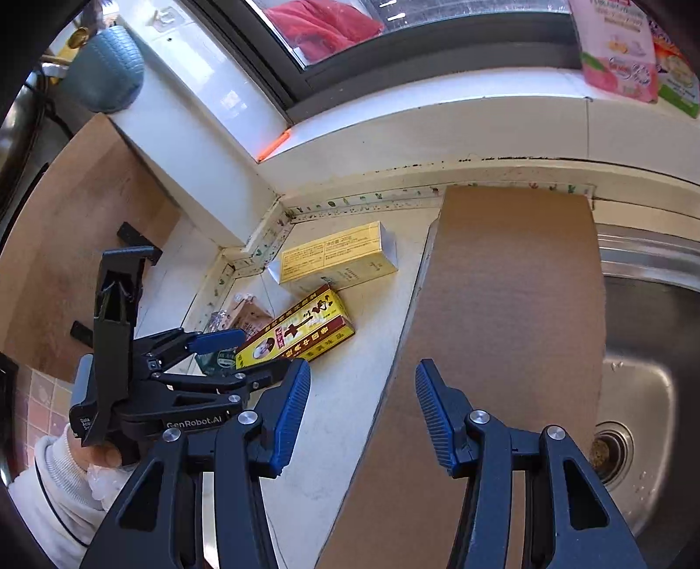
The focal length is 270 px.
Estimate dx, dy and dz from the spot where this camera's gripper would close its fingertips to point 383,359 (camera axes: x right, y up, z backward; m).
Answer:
(0.018, -0.012, -0.087)

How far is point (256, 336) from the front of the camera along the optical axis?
0.877 ft

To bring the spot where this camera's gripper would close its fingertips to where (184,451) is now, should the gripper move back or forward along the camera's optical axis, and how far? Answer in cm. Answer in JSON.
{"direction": "back", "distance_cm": 6.9}

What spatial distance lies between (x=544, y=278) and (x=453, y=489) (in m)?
0.165

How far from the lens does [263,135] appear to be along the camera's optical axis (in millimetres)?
328

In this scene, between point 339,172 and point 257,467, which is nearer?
point 257,467

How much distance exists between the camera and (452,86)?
0.667ft

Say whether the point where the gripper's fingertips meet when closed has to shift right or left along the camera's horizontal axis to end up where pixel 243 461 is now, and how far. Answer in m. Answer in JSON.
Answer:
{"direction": "left", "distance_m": 0.033}

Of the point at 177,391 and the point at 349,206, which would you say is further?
the point at 349,206

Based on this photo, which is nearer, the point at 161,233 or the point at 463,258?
the point at 463,258

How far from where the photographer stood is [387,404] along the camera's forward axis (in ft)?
0.610

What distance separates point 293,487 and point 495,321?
21.5cm

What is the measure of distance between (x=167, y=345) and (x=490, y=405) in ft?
0.833

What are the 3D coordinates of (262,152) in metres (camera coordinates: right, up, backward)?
(-0.141, 0.212, -0.329)

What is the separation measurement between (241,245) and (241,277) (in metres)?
0.049

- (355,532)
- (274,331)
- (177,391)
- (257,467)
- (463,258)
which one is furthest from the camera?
(274,331)

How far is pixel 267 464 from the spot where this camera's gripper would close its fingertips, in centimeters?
7.2

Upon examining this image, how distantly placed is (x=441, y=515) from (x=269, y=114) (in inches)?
20.11

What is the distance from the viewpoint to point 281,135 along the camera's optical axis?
0.331 metres

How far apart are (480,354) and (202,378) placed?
18.4 centimetres

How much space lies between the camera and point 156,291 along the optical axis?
316 mm

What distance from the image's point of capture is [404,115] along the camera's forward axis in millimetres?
223

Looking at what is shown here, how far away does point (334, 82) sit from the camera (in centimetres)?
29.9

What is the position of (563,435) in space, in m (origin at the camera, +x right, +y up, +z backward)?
(0.066, -0.044, -0.061)

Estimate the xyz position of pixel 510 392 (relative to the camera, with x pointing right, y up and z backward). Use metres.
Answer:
(0.099, -0.061, -0.150)

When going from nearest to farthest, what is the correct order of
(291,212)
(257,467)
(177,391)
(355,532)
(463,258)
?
(257,467) < (177,391) < (355,532) < (463,258) < (291,212)

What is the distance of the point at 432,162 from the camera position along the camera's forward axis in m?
0.258
